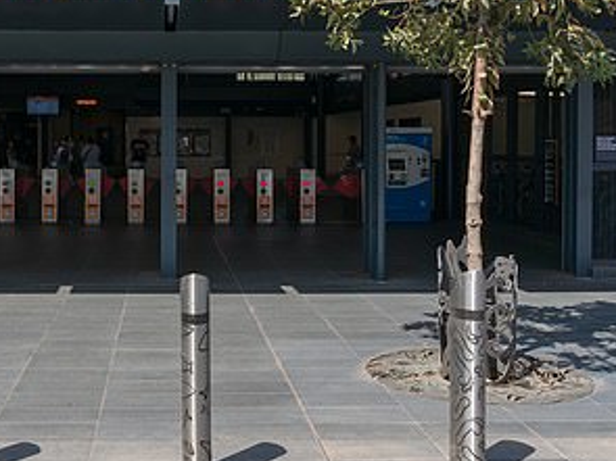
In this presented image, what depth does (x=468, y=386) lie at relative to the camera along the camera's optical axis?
5.40m

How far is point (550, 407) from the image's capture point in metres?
7.09

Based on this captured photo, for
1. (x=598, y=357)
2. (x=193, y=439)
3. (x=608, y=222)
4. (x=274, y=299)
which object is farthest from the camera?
(x=608, y=222)

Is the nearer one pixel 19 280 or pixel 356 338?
pixel 356 338

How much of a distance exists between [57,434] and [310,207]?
595 inches

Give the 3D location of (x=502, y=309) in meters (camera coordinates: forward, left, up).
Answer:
(7.47, -1.46, -0.59)

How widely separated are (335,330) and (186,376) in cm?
453

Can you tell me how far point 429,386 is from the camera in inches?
295

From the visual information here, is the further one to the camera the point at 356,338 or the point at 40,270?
the point at 40,270

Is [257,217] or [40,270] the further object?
[257,217]

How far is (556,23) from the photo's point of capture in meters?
7.52

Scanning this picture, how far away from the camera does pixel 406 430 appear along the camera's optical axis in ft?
21.0

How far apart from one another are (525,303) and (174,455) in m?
6.51

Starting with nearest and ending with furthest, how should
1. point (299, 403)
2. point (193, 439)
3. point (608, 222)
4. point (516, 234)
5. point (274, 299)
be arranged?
point (193, 439)
point (299, 403)
point (274, 299)
point (608, 222)
point (516, 234)

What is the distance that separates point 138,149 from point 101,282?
15701 millimetres

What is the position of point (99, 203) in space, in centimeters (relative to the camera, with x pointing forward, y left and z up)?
(2000, 460, 58)

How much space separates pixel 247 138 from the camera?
27832 mm

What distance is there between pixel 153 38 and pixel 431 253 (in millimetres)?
6459

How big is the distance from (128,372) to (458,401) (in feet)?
10.4

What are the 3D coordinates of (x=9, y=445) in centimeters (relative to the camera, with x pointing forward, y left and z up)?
(573, 187, -136)

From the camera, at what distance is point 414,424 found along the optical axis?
656cm

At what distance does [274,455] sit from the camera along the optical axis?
5769 millimetres

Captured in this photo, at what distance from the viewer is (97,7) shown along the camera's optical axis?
882 cm
